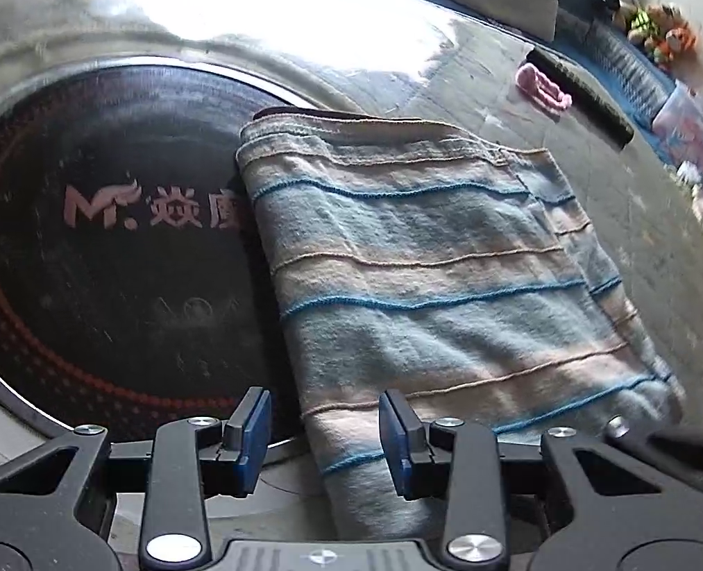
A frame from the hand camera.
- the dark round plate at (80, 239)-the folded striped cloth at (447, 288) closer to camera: The dark round plate
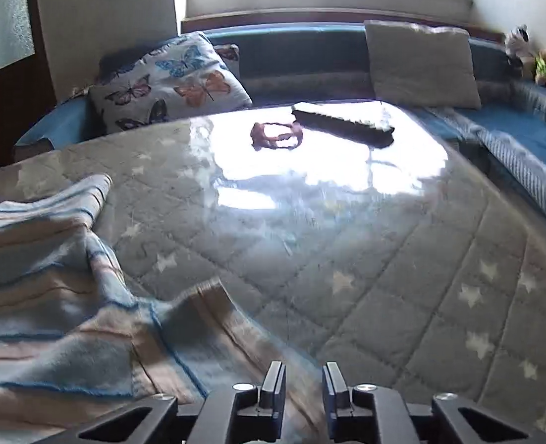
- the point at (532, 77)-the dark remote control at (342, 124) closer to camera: The dark remote control at (342, 124)
